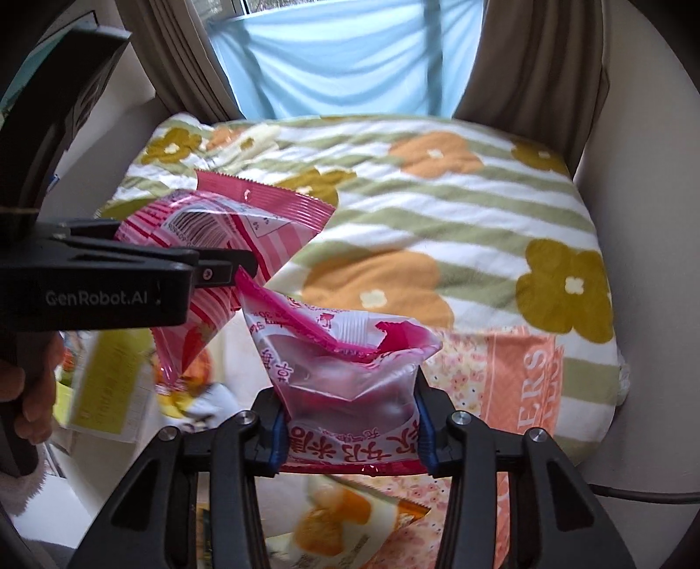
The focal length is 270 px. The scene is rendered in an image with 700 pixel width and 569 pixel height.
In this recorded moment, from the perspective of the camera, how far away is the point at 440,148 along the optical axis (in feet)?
2.336

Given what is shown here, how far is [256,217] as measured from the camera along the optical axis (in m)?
0.126

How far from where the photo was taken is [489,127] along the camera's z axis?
2.612ft

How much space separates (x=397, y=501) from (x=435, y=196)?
638 millimetres

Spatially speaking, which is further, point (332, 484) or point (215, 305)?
point (332, 484)

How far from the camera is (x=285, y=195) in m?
0.147

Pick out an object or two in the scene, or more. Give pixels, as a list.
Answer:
- clear pink pouch [350, 372]

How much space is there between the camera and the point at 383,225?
1.876 feet

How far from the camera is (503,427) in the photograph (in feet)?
0.654

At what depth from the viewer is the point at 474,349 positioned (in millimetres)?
252

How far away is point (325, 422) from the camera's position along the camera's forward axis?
88 millimetres

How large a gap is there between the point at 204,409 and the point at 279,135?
3.290 ft

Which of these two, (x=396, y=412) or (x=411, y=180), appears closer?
(x=396, y=412)

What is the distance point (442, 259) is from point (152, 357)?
511 millimetres

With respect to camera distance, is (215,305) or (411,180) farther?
(411,180)

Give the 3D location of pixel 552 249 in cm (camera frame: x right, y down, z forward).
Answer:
(46.0, -11.2, 47.7)

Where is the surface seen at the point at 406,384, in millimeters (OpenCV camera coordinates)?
(19, 29, 86)

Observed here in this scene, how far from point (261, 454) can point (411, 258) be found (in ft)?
1.652
